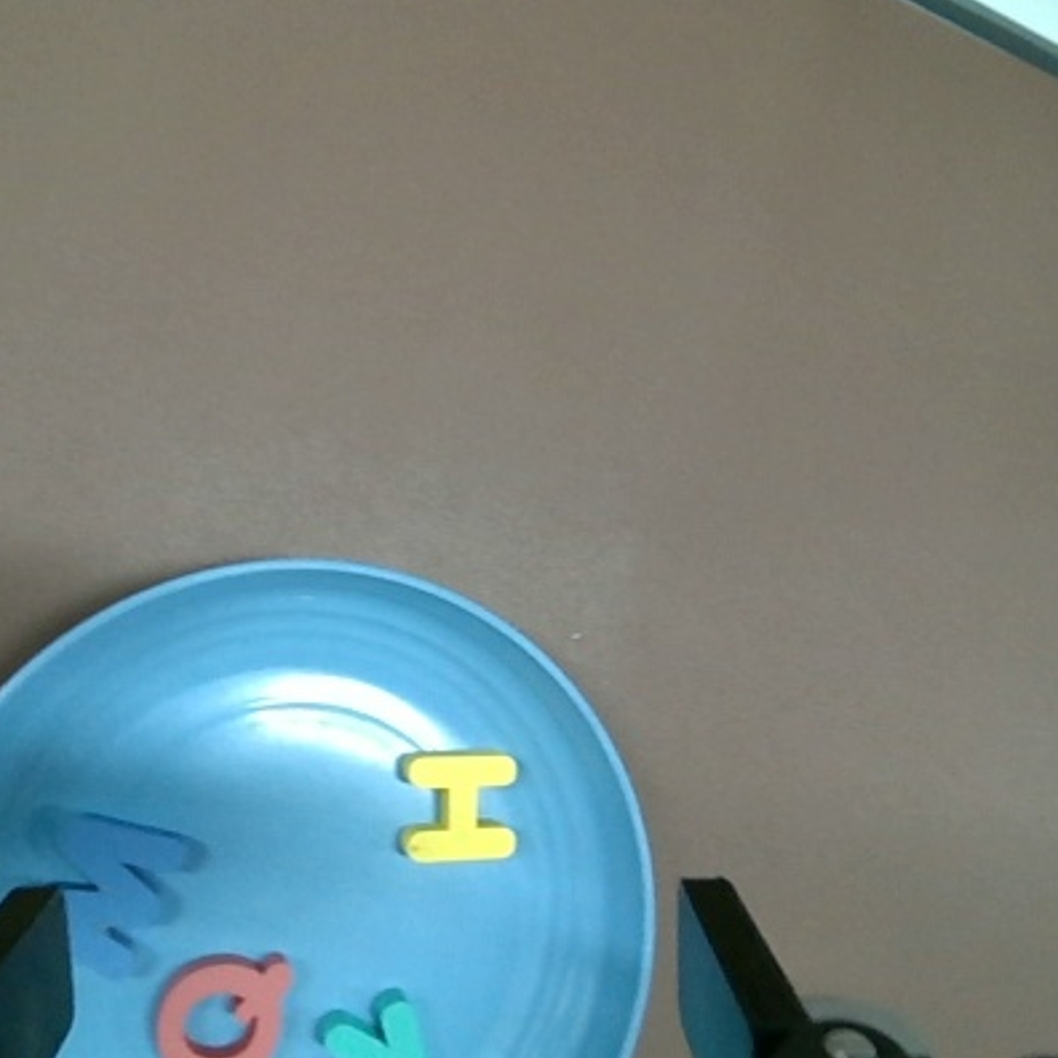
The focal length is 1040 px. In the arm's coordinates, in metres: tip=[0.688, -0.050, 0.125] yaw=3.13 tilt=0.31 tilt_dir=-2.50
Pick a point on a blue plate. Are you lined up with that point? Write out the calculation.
Blue plate: at (199, 762)
Spot straight below the gripper: (289, 771)
Error right in the image ≈ -0.024 m
Error up in the image ≈ 0.004 m
Image right, in the arm's axes = (cos(yaw), sin(yaw)) = (cos(3.13), sin(3.13)) = (-1.000, 0.012)
Image up, in the arm's axes = (-sin(yaw), cos(yaw)) = (-0.012, -1.000)
Move = error right × image right + error up × image up = -0.024 × (-1.000, 0.012) + 0.004 × (-0.012, -1.000) = (0.024, -0.004) m
New position = tip + move = (0.688, -0.050) + (0.024, -0.004) = (0.712, -0.054) m
Length of the move = √(0.024² + (-0.004)²) = 0.024 m
Lined up (within 0.02 m)? 0.024 ≥ 0.02, so no
